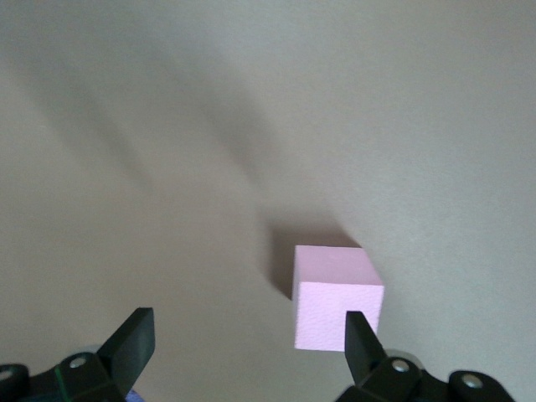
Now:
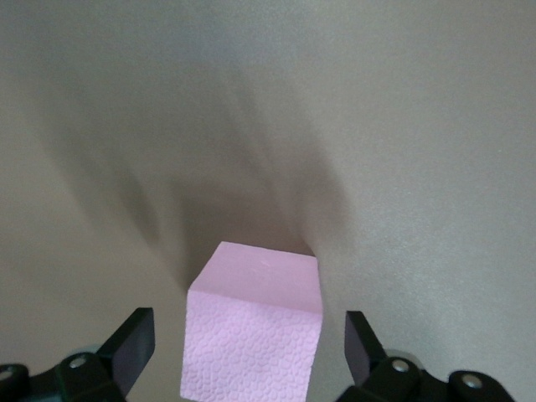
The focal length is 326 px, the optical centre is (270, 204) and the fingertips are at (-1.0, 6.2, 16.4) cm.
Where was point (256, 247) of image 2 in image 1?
[321, 246]
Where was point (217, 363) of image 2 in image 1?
[320, 323]
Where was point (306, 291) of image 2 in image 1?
[368, 273]
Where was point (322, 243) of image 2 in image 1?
[365, 238]
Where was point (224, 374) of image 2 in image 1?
[323, 330]
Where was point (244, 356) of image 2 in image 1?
[336, 317]
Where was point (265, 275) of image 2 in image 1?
[337, 265]
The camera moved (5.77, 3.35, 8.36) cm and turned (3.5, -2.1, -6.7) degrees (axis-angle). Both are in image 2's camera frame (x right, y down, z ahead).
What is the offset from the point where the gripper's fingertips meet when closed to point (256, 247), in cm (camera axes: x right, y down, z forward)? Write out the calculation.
Match in image 1: (321, 246)
Lens distortion: small
Without the rotation = (321, 246) rotated by (-3.5, 2.1, 6.7) degrees = (327, 273)
Disparity in x = 327 - 256 = 71 px
Pixels from centre = 327 - 270 = 57 px
Depth = (focal length × move right - pixels from centre × move ahead) / disparity = (326 × 5.77 - 57 × 8.36) / 71 = (1881.02 - 476.52) / 71 = 1404.5 / 71 = 19.8 cm
Right of the camera = (x - centre x) × depth / focal length = (256 - 270) × 19.8 / 326 = -0.9 cm
Down from the camera = (y - centre y) × depth / focal length = (247 - 204) × 19.8 / 326 = 2.6 cm
From the fingertips = (right, down, depth) - fingertips = (-0.9, 2.6, 19.8) - (-1.0, 6.2, 16.4) = (0.1, -3.6, 3.4) cm
Is that point where the fingertips would close? no
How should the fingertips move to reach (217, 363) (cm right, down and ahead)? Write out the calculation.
Match in image 1: (320, 323)
Lens distortion: small
Without the rotation = (320, 323) rotated by (-3.5, 2.1, 6.7) degrees = (318, 353)
Disparity in x = 318 - 217 = 101 px
Pixels from centre = 318 - 270 = 48 px
Depth = (focal length × move right - pixels from centre × move ahead) / disparity = (326 × 5.77 - 48 × 8.36) / 101 = (1881.02 - 401.28) / 101 = 1479.74 / 101 = 14.7 cm
Right of the camera = (x - centre x) × depth / focal length = (217 - 270) × 14.7 / 326 = -2.4 cm
Down from the camera = (y - centre y) × depth / focal length = (363 - 204) × 14.7 / 326 = 7.2 cm
From the fingertips = (right, down, depth) - fingertips = (-2.4, 7.2, 14.7) - (-1.0, 6.2, 16.4) = (-1.4, 1.0, -1.7) cm
Is that point where the fingertips would close? yes
